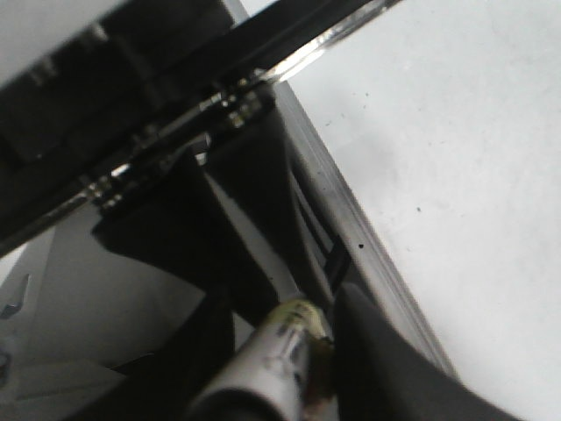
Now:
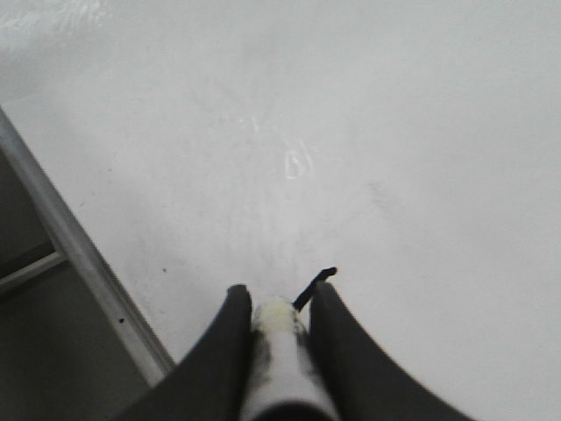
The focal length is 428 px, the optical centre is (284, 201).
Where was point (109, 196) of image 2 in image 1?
[361, 121]
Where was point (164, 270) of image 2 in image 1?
[418, 209]
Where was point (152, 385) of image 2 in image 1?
[390, 315]
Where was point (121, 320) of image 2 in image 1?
[361, 245]
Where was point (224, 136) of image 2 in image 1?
[529, 78]
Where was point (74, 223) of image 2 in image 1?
[317, 140]
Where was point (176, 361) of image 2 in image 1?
[418, 302]
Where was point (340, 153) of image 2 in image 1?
out of view
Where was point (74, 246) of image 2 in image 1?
[316, 163]
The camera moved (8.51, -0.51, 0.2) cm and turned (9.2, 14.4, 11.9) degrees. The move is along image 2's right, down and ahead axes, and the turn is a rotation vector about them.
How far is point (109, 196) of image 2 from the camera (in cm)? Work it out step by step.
In image 1: (361, 121)
Lens distortion: small
Without the rotation = (361, 121) rotated by (-9.2, -14.4, -11.9) degrees = (242, 188)
Disparity in x = 242 - 109 = 133 px
Pixels from centre = 242 - 284 = -42 px
Depth = (focal length × move right - pixels from centre × move ahead) / disparity = (428 × 8.51 - (-42) × 0.2) / 133 = (3642.28 - (-8.4)) / 133 = 3650.68 / 133 = 27.4 cm
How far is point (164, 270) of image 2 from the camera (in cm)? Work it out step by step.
In image 1: (418, 209)
Lens distortion: small
Without the rotation = (418, 209) rotated by (-9.2, -14.4, -11.9) degrees = (314, 260)
Disparity in x = 314 - 164 = 150 px
Pixels from centre = 314 - 284 = 30 px
Depth = (focal length × move right - pixels from centre × move ahead) / disparity = (428 × 8.51 - 30 × 0.2) / 150 = (3642.28 - 6) / 150 = 3636.28 / 150 = 24.2 cm
